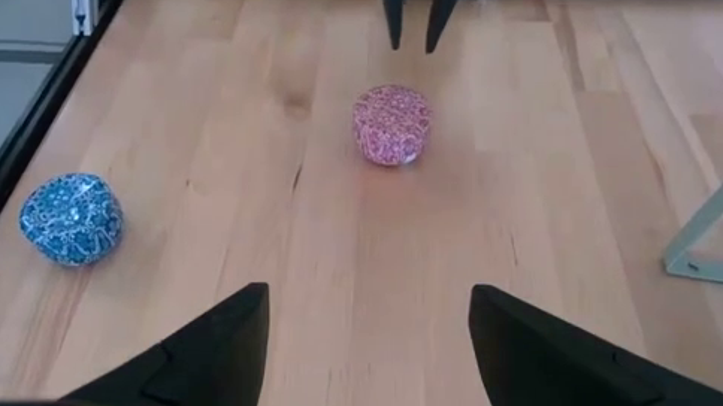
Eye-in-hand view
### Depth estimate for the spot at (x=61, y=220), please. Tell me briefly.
30.9 cm from the camera.

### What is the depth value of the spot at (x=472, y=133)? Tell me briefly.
That's 42.3 cm.

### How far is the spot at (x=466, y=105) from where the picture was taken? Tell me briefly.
About 44.5 cm from the camera.

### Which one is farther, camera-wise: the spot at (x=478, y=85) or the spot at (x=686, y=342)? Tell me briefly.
the spot at (x=478, y=85)

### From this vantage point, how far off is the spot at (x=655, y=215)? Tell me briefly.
I'd estimate 37.7 cm.

